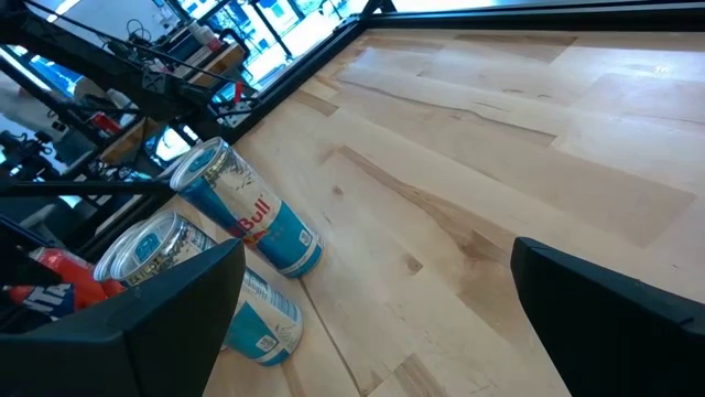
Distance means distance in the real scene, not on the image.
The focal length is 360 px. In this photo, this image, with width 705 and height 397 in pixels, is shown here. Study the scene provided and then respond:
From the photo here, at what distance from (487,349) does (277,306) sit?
14.8 cm

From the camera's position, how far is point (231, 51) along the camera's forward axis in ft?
6.15

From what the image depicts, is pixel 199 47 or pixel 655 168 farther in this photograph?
pixel 199 47

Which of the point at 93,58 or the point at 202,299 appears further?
the point at 93,58

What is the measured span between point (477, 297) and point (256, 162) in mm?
436

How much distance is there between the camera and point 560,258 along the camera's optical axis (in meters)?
0.09

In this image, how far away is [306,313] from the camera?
0.979 ft

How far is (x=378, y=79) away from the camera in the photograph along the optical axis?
540 mm

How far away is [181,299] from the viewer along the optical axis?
7.5 cm

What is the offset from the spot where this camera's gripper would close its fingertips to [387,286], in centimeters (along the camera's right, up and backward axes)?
(1.8, -4.7, -16.4)

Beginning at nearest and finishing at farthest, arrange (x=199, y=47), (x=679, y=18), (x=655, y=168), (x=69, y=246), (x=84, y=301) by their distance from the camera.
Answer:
(x=655, y=168), (x=679, y=18), (x=84, y=301), (x=69, y=246), (x=199, y=47)

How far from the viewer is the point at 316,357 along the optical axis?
26.5 centimetres

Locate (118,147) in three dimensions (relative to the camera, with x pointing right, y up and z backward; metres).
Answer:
(-1.084, 0.244, -1.676)

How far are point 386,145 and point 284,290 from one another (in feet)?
0.63

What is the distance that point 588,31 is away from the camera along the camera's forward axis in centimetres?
34.8

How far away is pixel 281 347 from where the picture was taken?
0.27 meters

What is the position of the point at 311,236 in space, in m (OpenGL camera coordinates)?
(-0.035, -0.034, -0.333)

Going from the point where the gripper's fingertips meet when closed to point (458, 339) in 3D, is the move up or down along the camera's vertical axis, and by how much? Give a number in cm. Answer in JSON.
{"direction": "down", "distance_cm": 6.6}

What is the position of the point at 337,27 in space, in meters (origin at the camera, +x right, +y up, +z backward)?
(-0.027, 0.381, -0.794)

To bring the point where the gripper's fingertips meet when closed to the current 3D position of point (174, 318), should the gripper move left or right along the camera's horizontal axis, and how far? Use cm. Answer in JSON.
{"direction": "left", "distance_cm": 4.6}

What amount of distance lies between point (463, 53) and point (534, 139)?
213 mm

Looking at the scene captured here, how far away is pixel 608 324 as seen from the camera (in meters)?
0.07

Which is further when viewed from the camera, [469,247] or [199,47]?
[199,47]

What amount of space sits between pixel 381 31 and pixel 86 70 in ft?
1.62

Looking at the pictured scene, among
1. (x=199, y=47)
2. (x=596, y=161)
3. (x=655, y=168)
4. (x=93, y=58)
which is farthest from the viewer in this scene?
(x=199, y=47)

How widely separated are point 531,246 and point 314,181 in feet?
1.16

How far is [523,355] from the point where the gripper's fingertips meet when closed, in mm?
136
